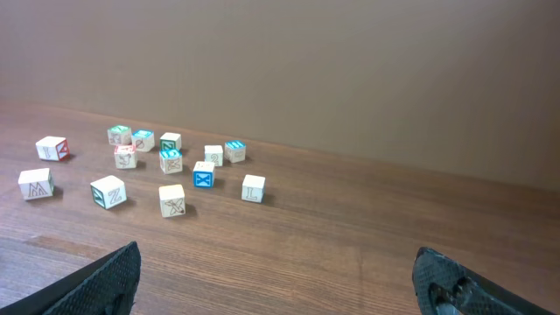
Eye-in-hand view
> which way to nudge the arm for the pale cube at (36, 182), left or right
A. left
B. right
A. left
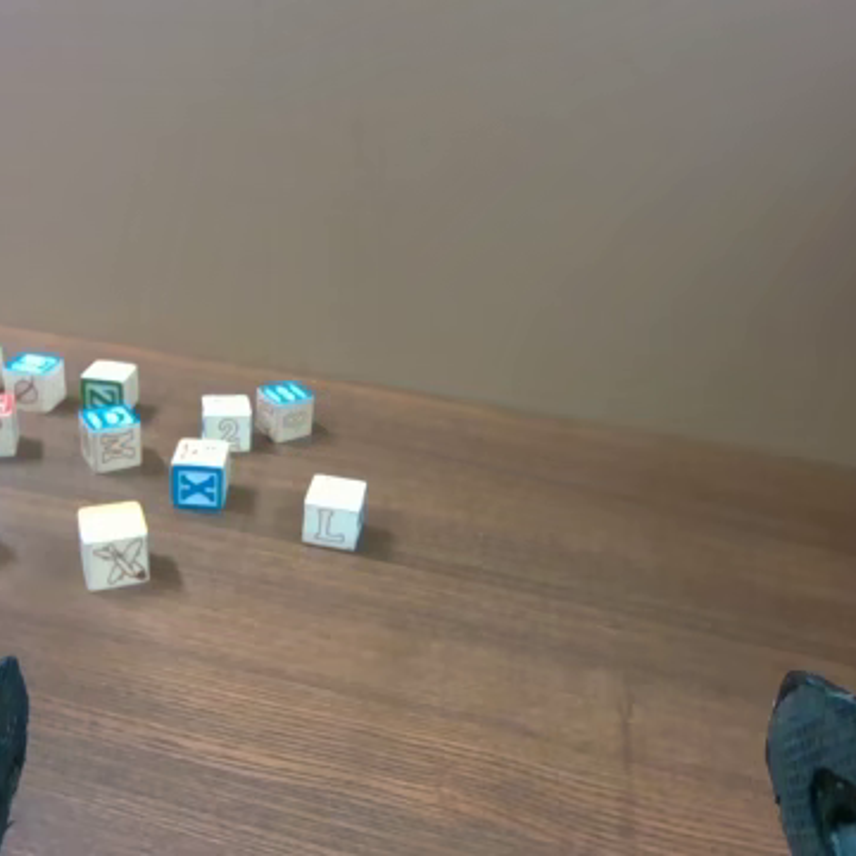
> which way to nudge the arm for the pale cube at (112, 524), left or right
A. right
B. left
B. left
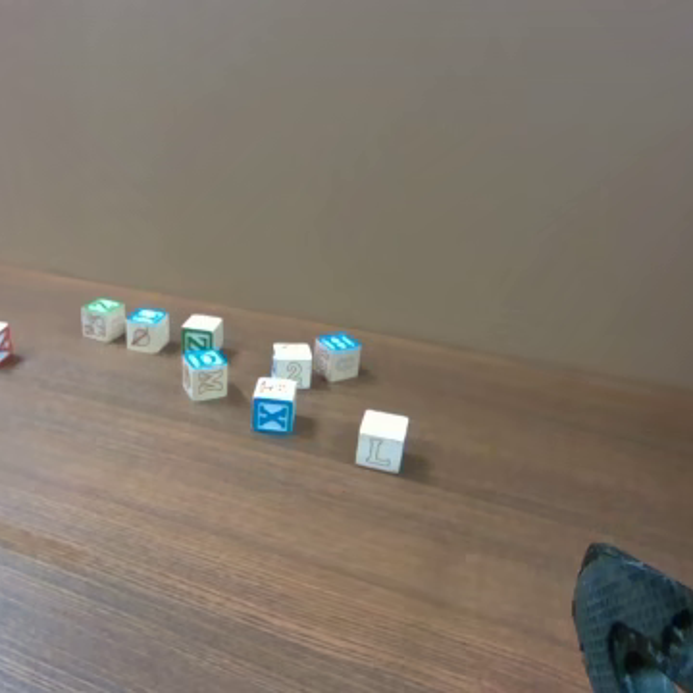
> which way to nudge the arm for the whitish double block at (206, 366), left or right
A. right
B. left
B. left
